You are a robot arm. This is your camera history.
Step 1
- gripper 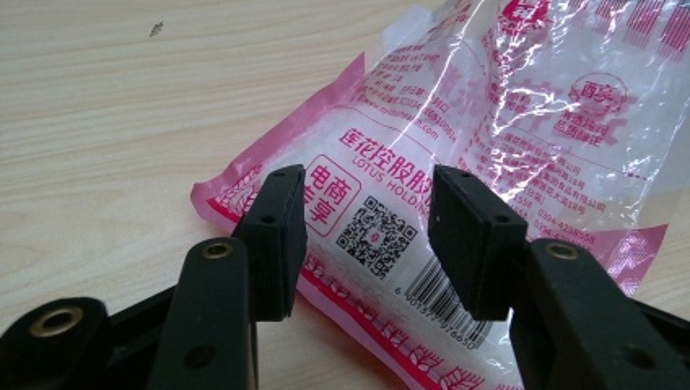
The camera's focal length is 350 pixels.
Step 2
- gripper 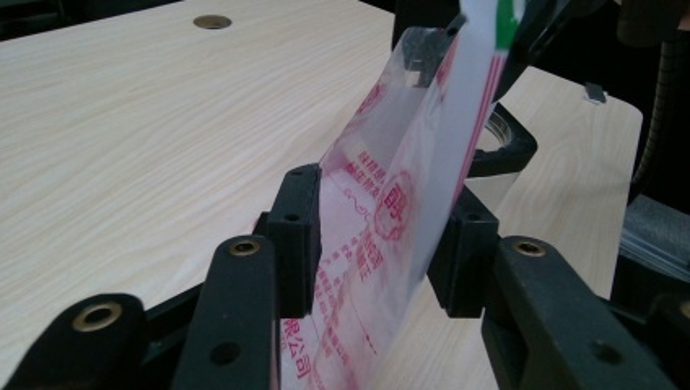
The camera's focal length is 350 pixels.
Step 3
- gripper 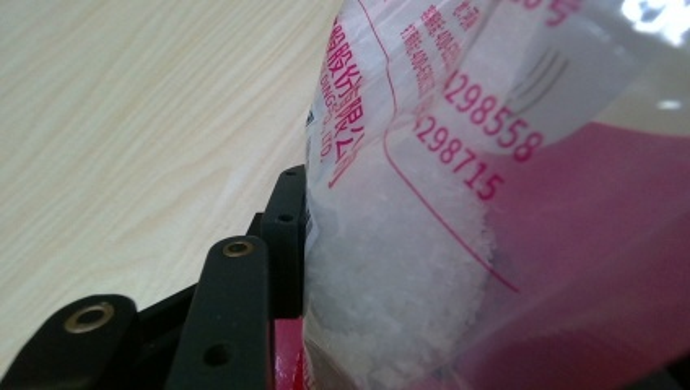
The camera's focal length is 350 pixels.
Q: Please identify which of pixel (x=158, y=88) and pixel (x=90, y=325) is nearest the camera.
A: Pixel (x=90, y=325).
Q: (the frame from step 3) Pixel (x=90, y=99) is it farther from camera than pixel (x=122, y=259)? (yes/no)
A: Yes.
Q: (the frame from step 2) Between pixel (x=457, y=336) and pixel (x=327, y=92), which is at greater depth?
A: Pixel (x=327, y=92).
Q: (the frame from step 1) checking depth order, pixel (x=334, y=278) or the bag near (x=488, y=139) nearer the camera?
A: Pixel (x=334, y=278).
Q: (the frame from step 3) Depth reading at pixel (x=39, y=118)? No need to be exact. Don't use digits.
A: Twenty-two centimetres.
